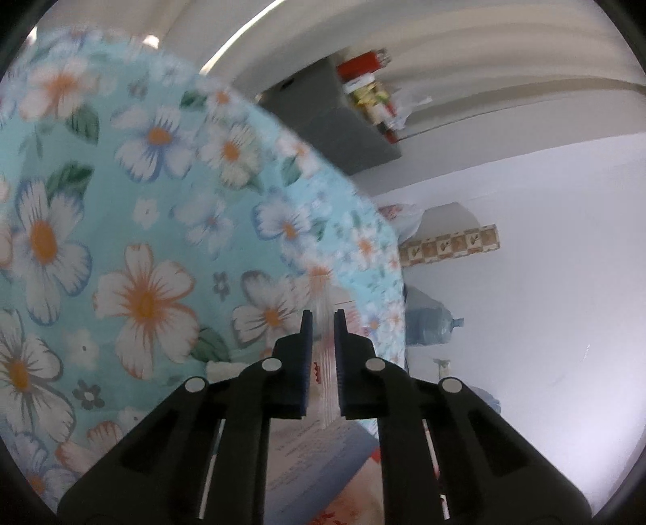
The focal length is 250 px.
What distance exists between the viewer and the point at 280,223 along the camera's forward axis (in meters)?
0.22

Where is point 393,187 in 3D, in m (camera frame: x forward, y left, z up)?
(1.254, -0.370, 0.379)

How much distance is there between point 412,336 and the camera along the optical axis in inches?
60.79

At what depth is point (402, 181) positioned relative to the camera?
1.22 meters

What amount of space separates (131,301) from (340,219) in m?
0.24

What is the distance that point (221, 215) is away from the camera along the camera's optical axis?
0.17 meters

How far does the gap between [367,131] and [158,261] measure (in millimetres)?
888

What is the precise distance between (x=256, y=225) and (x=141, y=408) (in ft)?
0.52

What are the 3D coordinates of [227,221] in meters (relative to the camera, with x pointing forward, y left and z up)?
(0.172, 0.071, 0.027)

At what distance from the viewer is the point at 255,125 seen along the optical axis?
0.691 feet

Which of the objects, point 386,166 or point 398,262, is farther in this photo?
point 386,166

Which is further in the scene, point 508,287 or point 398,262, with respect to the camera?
point 508,287

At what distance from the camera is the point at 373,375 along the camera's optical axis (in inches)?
2.99

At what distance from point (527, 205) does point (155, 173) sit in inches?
73.49

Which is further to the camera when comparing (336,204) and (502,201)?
(502,201)

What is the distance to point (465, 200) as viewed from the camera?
4.960ft

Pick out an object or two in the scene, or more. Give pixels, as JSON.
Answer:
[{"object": "thin clear plastic wrapper", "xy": [323, 364]}]

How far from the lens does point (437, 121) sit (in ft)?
3.57
